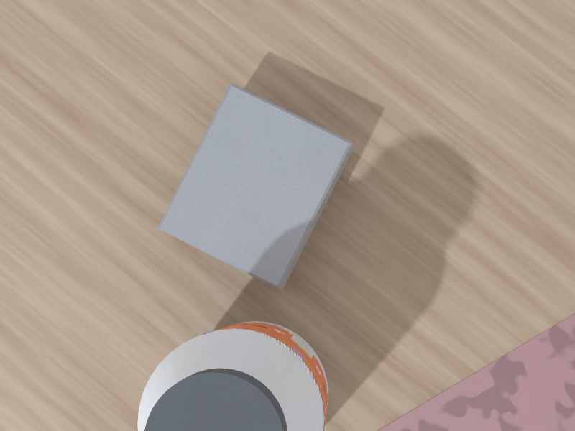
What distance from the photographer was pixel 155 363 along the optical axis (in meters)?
0.35

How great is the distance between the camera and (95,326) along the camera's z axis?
1.166 feet

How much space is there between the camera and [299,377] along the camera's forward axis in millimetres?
268

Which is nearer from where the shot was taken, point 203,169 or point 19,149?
point 203,169

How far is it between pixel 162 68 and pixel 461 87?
0.10 metres

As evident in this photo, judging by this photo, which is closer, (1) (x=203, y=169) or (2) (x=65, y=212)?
(1) (x=203, y=169)

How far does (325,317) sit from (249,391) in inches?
4.53

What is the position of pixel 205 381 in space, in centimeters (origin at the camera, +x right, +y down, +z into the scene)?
(-1.7, 3.5, 23.9)

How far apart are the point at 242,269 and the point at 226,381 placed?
93 millimetres

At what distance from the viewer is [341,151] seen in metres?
0.33

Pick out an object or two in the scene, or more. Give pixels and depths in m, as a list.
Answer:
- block [256, 186]: 0.331 m

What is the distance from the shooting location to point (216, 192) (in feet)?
1.09

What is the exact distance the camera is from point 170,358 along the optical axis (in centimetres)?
27.2

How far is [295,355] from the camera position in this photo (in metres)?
0.28

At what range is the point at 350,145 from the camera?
1.087 ft

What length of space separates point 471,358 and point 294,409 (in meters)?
0.10

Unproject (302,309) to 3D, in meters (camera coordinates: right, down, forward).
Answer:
(0.005, 0.029, 0.353)

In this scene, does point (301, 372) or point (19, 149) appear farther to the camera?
point (19, 149)
